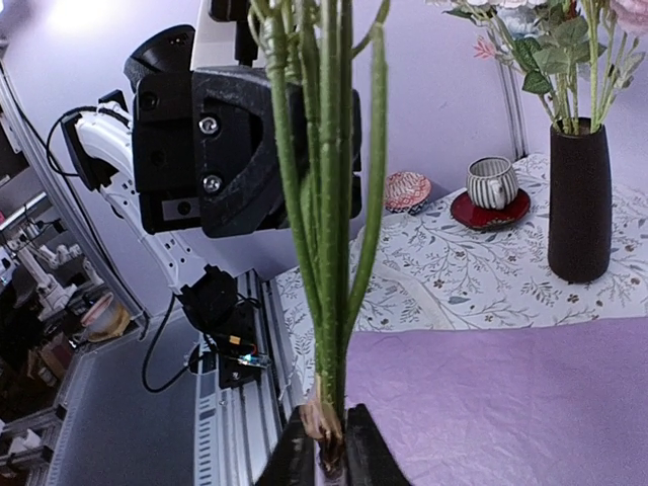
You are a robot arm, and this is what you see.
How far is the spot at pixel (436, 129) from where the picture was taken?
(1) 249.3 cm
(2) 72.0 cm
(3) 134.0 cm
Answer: (2) 72.0 cm
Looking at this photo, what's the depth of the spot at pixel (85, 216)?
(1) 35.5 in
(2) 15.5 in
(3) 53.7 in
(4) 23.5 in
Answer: (4) 23.5 in
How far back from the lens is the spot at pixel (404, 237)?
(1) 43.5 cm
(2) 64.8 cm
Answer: (2) 64.8 cm
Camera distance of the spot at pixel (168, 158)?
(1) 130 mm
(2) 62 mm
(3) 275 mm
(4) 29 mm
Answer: (1) 130 mm
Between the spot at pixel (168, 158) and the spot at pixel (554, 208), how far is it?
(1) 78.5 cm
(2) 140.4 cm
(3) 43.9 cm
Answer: (3) 43.9 cm
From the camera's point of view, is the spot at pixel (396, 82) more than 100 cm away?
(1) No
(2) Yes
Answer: (1) No
